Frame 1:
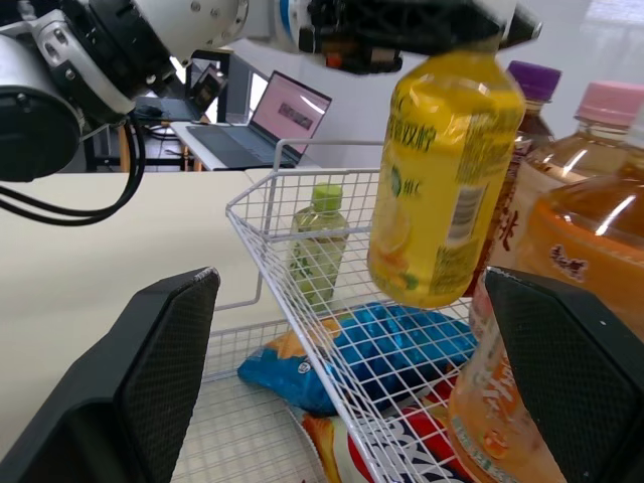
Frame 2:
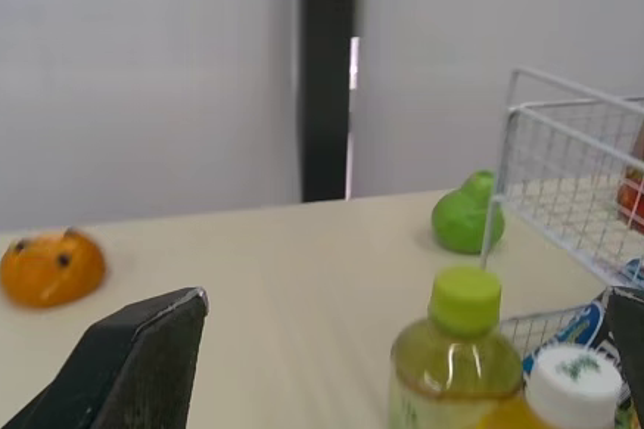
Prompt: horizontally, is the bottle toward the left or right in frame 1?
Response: Right

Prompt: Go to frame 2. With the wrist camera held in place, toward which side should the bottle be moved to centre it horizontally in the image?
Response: Left

